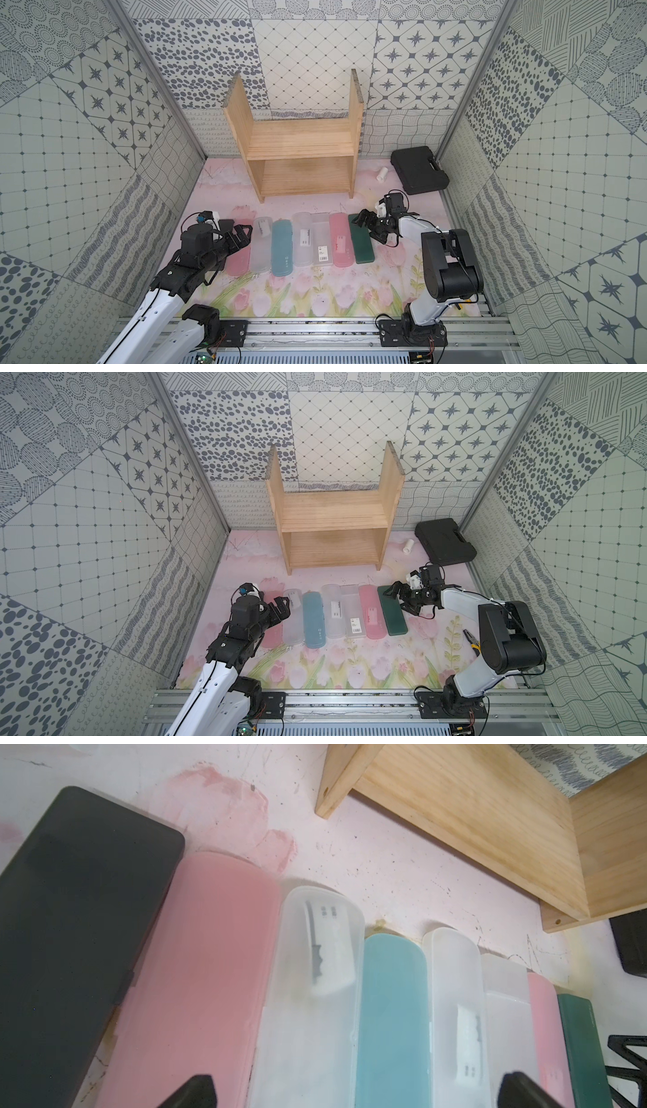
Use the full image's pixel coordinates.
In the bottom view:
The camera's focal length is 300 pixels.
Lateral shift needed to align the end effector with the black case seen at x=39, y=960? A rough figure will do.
16 centimeters left, approximately.

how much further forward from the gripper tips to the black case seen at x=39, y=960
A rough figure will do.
About 7 centimeters, forward only.

